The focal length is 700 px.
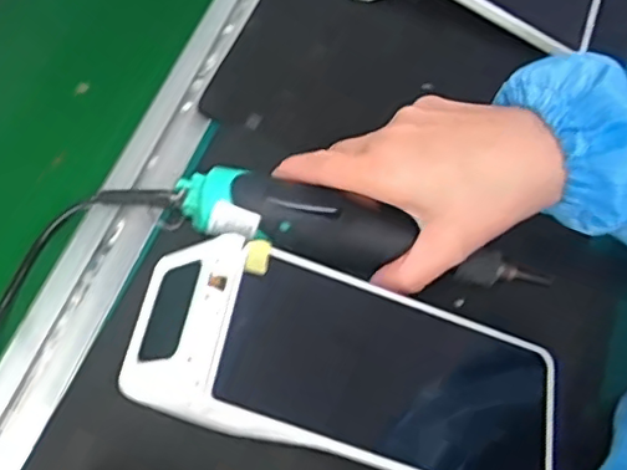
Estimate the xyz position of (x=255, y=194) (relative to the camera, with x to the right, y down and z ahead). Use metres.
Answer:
(-0.032, -0.022, 0.377)

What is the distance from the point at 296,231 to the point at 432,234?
0.226 ft

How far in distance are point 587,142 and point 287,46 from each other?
0.739ft

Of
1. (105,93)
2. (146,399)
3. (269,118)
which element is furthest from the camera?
(105,93)

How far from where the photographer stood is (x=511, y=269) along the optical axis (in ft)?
1.330

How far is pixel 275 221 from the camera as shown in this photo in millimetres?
374

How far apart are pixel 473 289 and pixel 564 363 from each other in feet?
0.187

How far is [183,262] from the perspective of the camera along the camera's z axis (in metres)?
0.345

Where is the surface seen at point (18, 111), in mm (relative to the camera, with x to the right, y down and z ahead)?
(-577, -241, 1297)

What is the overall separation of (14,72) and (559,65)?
46.59 inches

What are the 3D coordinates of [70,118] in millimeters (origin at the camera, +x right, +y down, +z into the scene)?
(-475, -227, 1312)

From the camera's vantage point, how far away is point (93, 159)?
134.7cm

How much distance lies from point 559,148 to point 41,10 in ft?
3.745

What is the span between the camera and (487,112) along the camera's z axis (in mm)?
365

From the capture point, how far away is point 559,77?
0.343 m

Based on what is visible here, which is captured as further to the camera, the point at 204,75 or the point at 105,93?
the point at 105,93

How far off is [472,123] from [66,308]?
0.810ft

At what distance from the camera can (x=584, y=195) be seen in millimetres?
337

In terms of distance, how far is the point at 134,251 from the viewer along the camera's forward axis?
0.403 metres

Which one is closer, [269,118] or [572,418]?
[572,418]

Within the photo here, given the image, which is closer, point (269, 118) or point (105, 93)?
point (269, 118)

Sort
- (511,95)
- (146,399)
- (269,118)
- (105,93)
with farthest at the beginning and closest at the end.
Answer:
(105,93) → (269,118) → (511,95) → (146,399)

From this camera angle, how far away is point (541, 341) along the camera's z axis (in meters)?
0.399
